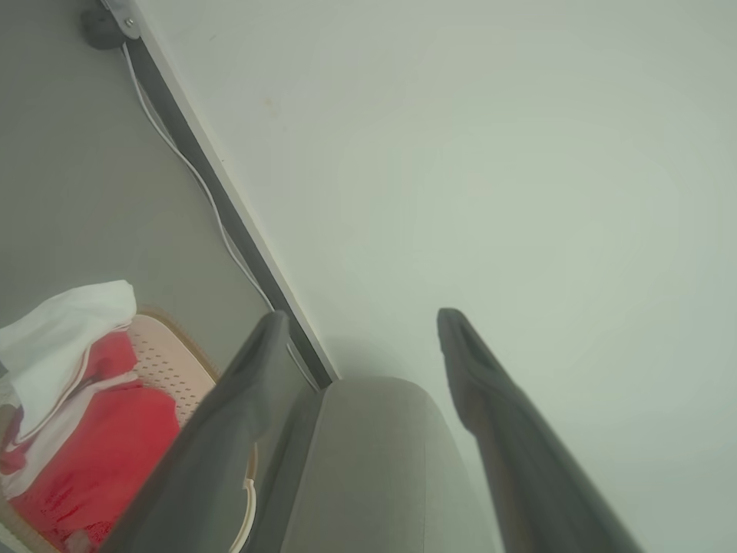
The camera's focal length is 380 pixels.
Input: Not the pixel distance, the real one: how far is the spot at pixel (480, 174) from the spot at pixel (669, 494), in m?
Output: ~1.110 metres
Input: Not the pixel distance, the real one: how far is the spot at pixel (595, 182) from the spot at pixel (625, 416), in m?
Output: ~0.623 metres
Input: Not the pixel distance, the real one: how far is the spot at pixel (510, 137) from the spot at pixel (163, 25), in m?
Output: ~0.628 metres
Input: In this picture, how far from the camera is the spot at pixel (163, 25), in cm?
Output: Approximately 64.7 centimetres.
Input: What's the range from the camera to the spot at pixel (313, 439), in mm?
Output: Approximately 743 millimetres.
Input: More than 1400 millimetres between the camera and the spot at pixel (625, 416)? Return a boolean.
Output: false
